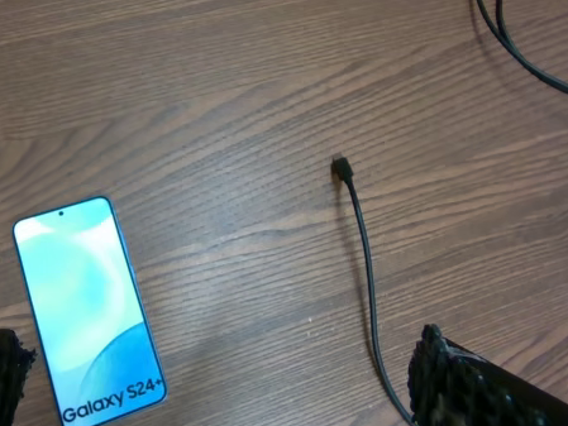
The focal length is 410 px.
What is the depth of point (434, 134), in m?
0.38
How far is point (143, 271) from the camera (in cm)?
31.5
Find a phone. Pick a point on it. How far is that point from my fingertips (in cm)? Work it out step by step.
Where the fingertips would meet: at (219, 353), depth ≈ 9.5 cm
Phone: at (86, 311), depth ≈ 29.4 cm
Ahead = object depth - fingertip depth = 29.4 - 9.5 = 19.9 cm
Right of the fingertips ≈ -9.7 cm
Down from the fingertips ≈ 4.1 cm
Distance = sqrt(ahead^2 + right^2 + down^2) = sqrt(19.9^2 + (-9.7)^2 + 4.1^2) = 22.5 cm
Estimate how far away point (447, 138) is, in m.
0.38
